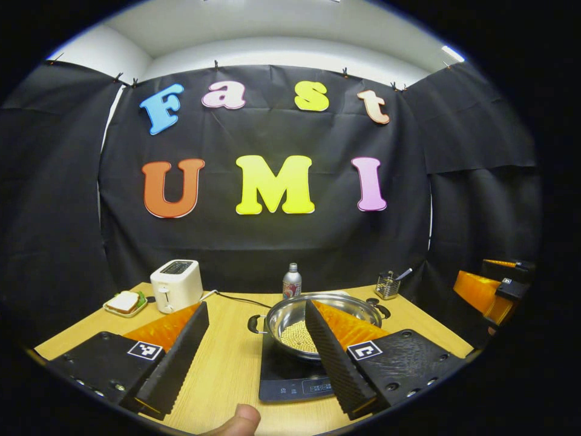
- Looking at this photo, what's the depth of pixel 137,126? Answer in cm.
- About 70.7 centimeters.
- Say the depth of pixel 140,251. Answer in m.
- About 0.693 meters.
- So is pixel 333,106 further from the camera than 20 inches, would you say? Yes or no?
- Yes.
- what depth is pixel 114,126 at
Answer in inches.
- About 25.6 inches.
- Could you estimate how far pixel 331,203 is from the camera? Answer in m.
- About 0.864 meters.
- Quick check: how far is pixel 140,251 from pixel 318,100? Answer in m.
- About 1.290 meters.
